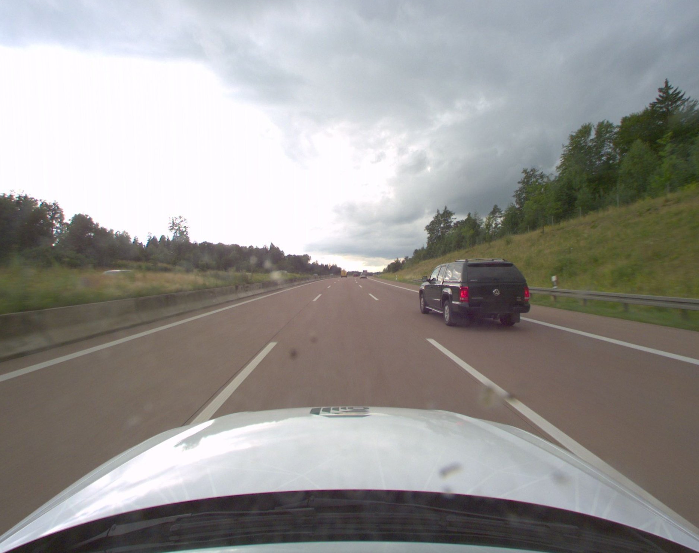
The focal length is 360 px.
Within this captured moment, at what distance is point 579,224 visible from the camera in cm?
3460

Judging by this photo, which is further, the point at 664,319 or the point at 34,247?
the point at 34,247

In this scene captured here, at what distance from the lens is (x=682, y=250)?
1840 centimetres

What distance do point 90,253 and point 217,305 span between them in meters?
55.3

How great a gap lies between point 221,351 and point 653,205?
32.5m

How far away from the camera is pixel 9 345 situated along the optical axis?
6.52 m

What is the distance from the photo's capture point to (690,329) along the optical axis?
943 cm

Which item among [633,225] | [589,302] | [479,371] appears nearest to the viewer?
[479,371]

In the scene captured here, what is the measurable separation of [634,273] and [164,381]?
21595 millimetres

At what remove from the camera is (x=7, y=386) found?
4.86 meters

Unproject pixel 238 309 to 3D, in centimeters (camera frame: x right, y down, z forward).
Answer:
(-477, 138, 1523)

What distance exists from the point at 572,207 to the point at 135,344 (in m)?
57.8

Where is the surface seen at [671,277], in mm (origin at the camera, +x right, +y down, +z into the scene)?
(13127, 21, 15455)

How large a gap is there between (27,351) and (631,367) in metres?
10.7

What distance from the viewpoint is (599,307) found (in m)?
13.5

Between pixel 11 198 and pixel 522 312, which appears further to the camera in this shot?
pixel 11 198

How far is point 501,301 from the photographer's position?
8011 mm

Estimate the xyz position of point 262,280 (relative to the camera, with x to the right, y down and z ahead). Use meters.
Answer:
(-7.21, 0.29, 29.31)

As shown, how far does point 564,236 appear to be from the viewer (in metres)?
33.3

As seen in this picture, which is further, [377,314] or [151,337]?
[377,314]

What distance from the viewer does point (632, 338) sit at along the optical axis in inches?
325

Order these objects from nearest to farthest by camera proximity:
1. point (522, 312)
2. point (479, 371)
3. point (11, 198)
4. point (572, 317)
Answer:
point (479, 371) → point (522, 312) → point (572, 317) → point (11, 198)

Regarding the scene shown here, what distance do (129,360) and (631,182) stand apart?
58.8 metres
